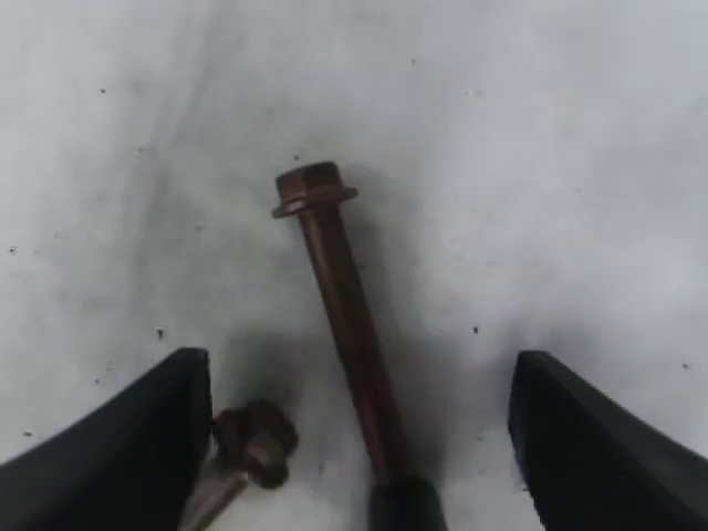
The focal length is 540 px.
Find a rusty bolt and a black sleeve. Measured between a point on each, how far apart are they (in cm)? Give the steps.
Rusty bolt: at (341, 304), depth ≈ 12.4 cm
Black sleeve: at (404, 510), depth ≈ 11.1 cm
Gap in the image plane ≈ 4.2 cm
Depth gap = 12.4 - 11.1 = 1.3 cm
Straight-line distance = √(gap in the image plane² + depth gap²) = √(4.2² + 1.3²) = 4.4 cm
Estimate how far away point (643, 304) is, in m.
0.136
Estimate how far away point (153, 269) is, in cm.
13.6
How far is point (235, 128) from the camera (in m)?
0.137
